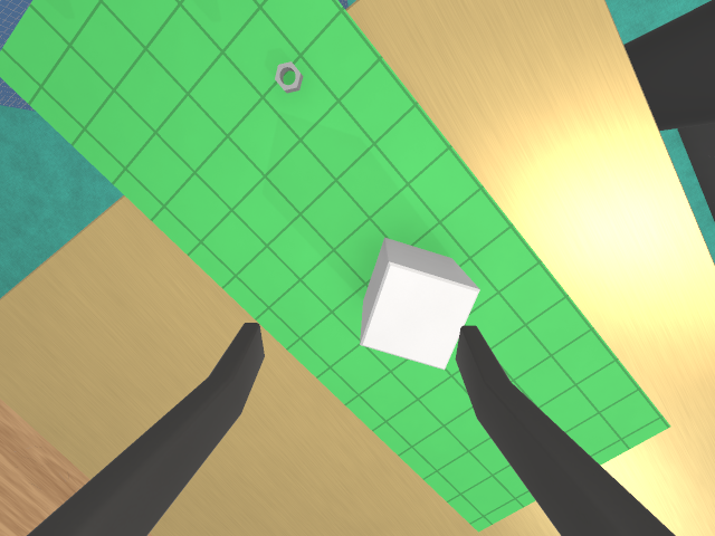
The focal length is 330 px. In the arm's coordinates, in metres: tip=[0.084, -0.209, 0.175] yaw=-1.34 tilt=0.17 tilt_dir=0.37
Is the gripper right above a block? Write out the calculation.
Block: at (416, 304)
Spot straight below the gripper: (366, 257)
Gap right in the picture ≈ 0.031 m
Gap up in the picture ≈ -0.008 m
Picture right, in the arm's axes = (cos(yaw), sin(yaw)) = (cos(-1.34), sin(-1.34)) = (0.229, -0.973)
Picture up, in the arm's axes = (-sin(yaw), cos(yaw)) = (0.973, 0.229)
Move = gap right × picture right + gap up × picture up = 0.031 × (0.229, -0.973) + (-0.008) × (0.973, 0.229) = (-0.001, -0.032) m
Target = tip + move = (0.084, -0.209) + (-0.001, -0.032) = (0.083, -0.241) m
Length of the move = √((-0.001)² + (-0.032)²) = 0.032 m
Lined up (within 0.02 m)? 0.032 ≥ 0.02, so no
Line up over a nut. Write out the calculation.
Nut: at (280, 75)
Spot straight below the gripper: (366, 257)
Gap right in the picture ≈ -0.061 m
Gap up in the picture ≈ 0.131 m
Picture right, in the arm's axes = (cos(yaw), sin(yaw)) = (cos(-1.34), sin(-1.34)) = (0.229, -0.973)
Picture up, in the arm's axes = (-sin(yaw), cos(yaw)) = (0.973, 0.229)
Move = gap right × picture right + gap up × picture up = -0.061 × (0.229, -0.973) + 0.131 × (0.973, 0.229) = (0.113, 0.089) m
Target = tip + move = (0.084, -0.209) + (0.113, 0.089) = (0.197, -0.120) m
Length of the move = √(0.113² + 0.089²) = 0.144 m
Lined up already (within 0.02 m)? 0.144 ≥ 0.02, so no
